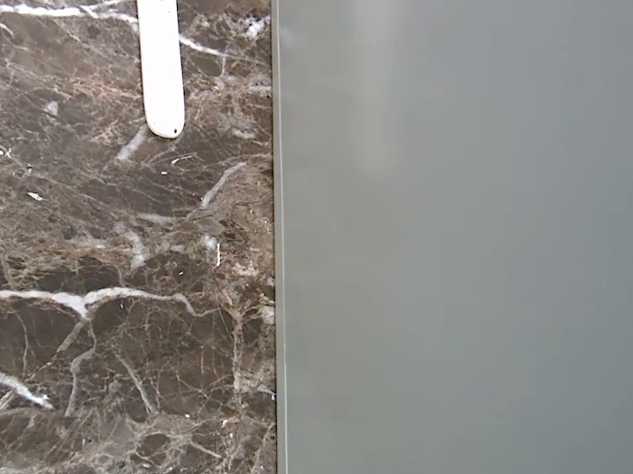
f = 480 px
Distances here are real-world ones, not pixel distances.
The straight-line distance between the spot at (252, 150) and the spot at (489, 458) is 0.20 m.
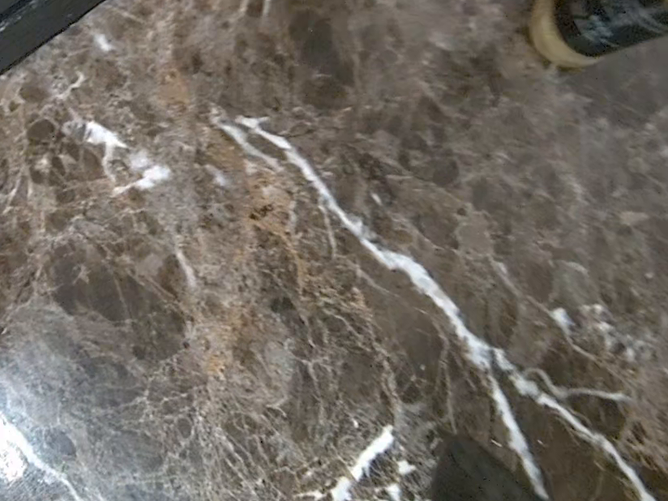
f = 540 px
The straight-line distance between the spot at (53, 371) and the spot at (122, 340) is 0.03 m.
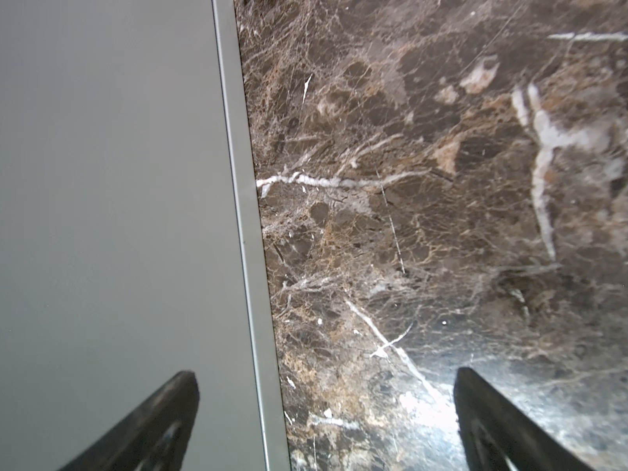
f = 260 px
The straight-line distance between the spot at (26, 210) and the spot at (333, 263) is 0.15 m.
